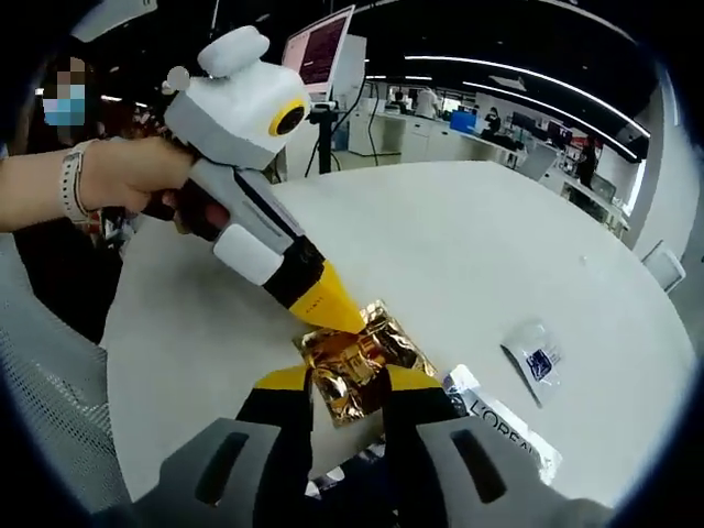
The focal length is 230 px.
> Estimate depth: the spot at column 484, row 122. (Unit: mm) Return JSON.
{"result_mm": 2044}
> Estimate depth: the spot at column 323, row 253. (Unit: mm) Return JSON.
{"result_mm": 217}
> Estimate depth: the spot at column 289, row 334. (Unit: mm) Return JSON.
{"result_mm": 147}
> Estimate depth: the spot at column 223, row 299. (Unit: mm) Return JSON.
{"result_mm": 165}
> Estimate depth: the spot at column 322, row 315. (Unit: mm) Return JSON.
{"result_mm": 123}
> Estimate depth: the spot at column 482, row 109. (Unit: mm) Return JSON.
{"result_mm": 3854}
